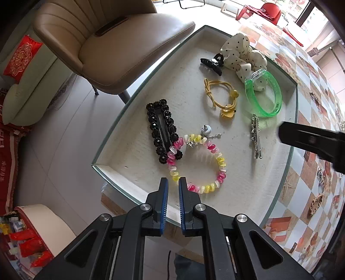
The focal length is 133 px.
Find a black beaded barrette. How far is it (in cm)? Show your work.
Location: (163, 131)
Edge pixels: (151, 135), (175, 128)
Apparent size = sqrt((175 - 151)**2 + (135 - 128)**2) = 25 px
Real size ~ 3.0 cm
Depth = focal length * real size / apparent size = 133 * 3.0 / 25 = 16.0 cm
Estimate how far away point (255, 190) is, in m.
0.154
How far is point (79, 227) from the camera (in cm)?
67.3
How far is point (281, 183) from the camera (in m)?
0.126
